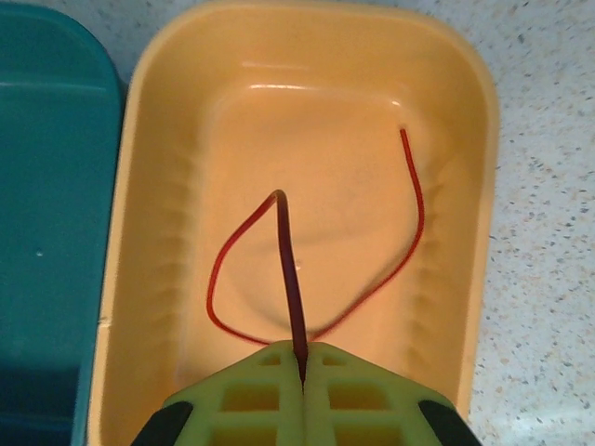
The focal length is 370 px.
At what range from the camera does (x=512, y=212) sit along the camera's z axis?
0.22 m

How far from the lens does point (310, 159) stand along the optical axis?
0.721 feet

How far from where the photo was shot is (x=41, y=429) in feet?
0.73

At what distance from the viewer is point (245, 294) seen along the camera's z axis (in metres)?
0.22

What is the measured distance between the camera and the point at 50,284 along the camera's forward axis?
22.8cm

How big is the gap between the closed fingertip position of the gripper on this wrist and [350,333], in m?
0.13

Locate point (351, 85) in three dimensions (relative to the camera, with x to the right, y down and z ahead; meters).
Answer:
(0.031, -0.082, 0.210)

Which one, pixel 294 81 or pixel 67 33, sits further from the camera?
pixel 294 81

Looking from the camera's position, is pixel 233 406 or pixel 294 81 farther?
pixel 294 81

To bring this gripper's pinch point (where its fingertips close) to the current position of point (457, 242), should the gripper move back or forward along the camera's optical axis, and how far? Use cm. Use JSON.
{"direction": "forward", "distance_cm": 7.6}

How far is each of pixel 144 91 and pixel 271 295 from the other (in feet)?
0.42

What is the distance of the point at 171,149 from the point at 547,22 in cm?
23.3

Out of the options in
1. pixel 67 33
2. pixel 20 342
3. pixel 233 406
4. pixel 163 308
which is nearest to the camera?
pixel 233 406

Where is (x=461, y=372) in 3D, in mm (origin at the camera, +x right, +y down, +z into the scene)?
(68, 61, 152)

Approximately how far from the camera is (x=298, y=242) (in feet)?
0.72

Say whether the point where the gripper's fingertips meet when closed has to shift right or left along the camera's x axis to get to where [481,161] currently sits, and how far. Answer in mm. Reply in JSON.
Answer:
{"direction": "right", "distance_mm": 76}

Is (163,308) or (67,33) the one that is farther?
(163,308)

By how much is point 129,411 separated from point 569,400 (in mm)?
246

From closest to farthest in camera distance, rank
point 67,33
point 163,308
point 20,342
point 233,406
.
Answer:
point 233,406 → point 67,33 → point 163,308 → point 20,342

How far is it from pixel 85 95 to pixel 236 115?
0.319 ft

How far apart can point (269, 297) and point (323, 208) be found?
6.3cm

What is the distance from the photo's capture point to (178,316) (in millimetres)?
220

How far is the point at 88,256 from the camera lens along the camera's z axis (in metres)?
0.23

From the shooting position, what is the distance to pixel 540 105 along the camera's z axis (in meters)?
0.22

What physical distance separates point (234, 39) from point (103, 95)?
0.327 ft

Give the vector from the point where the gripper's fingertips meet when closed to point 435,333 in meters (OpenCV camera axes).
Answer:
(0.067, 0.019, 0.089)

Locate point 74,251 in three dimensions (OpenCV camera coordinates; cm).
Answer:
(-14.1, 1.6, 22.8)
